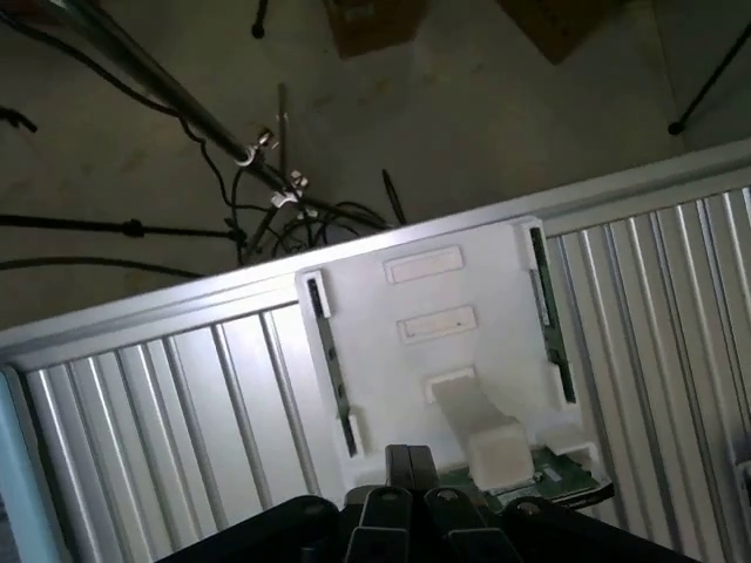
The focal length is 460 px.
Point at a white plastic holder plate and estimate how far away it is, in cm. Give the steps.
Position in the image: (418, 311)
Opposite edges: (318, 381), (542, 330)
Span in the image = √((542 − 318)² + (381 − 330)²) = 230 px
Actual span ≈ 17.9 cm
Distance from the camera = focal length × actual span ÷ span in the image = 460 × 17.9 ÷ 230 = 35.8 cm
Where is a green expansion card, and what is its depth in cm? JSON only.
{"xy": [561, 481], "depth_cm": 30.5}
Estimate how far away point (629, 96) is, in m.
1.211
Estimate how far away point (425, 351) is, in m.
0.358
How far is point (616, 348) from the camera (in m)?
0.372
